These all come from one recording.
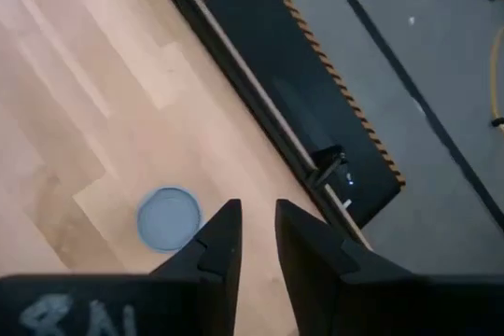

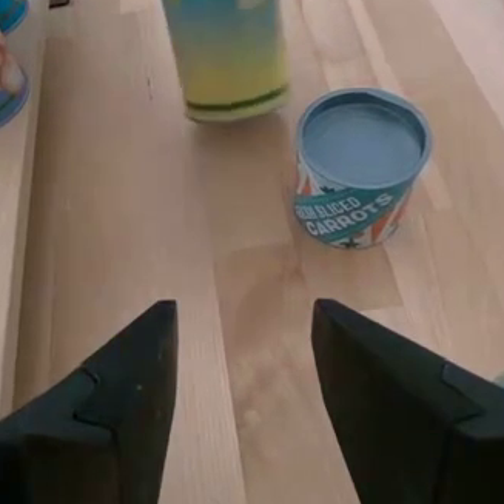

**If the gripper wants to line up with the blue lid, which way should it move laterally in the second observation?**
right

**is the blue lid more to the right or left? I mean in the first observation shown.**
left

